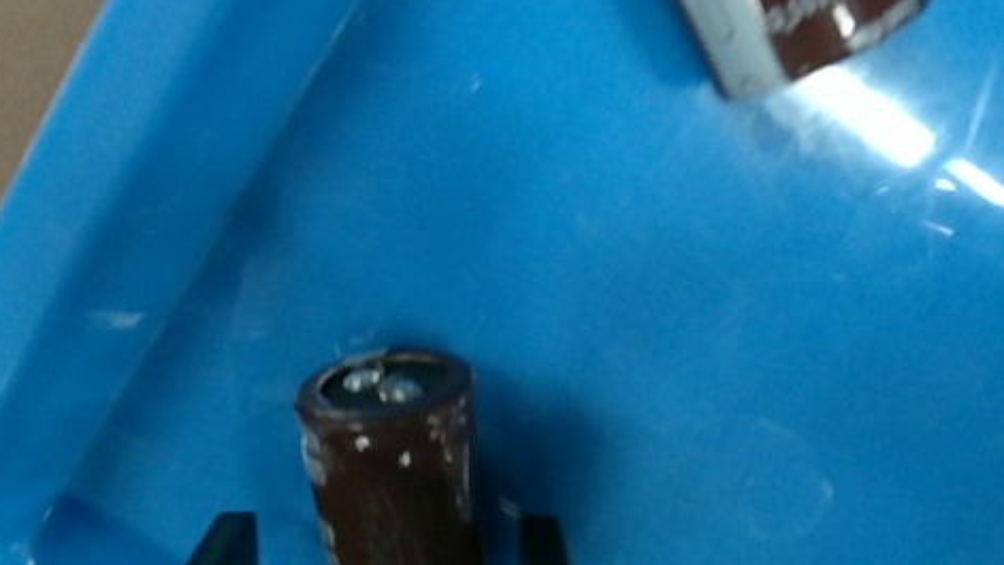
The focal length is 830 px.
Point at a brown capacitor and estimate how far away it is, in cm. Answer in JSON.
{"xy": [389, 478], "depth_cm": 12.2}
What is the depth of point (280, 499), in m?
0.158
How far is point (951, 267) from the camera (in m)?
0.134
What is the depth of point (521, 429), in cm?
15.0
